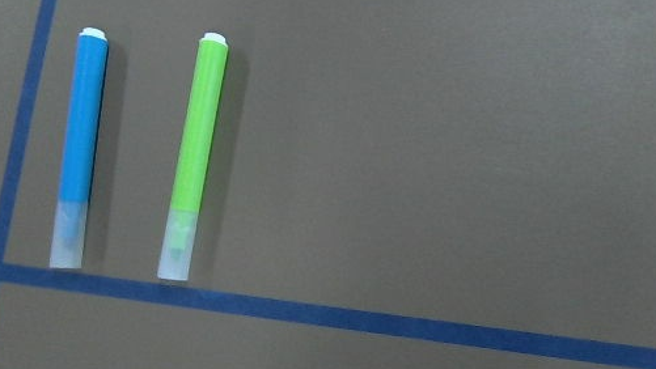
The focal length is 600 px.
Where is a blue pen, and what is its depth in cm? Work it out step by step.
Position in the image: (91, 51)
Endpoints: (64, 267), (94, 28)
Apparent size = sqrt((94 - 64)^2 + (267 - 28)^2) = 241 px
Physical size ≈ 13.3 cm
Depth = focal length * physical size / apparent size = 600 * 13.3 / 241 = 33.1 cm
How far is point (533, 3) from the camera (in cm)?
32.2
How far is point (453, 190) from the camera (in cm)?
30.8
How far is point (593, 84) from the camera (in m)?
0.309
